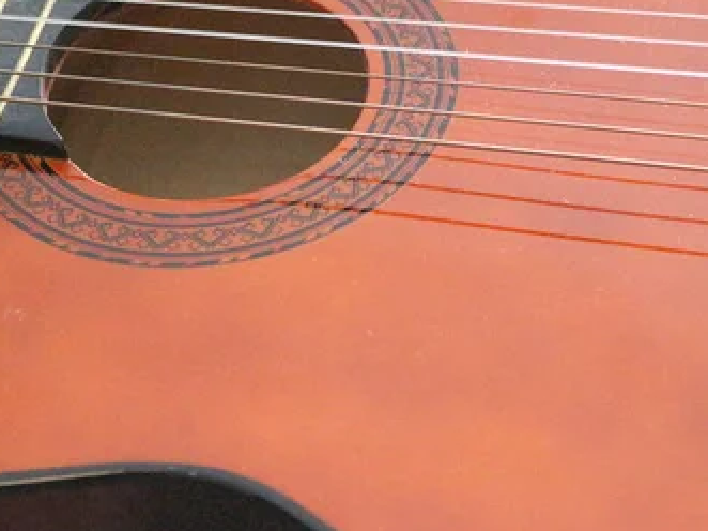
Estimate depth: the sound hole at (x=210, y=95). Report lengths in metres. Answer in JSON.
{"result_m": 0.633}

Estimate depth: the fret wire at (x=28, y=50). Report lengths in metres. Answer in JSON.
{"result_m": 0.556}

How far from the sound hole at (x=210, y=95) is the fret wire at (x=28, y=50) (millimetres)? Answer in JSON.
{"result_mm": 89}

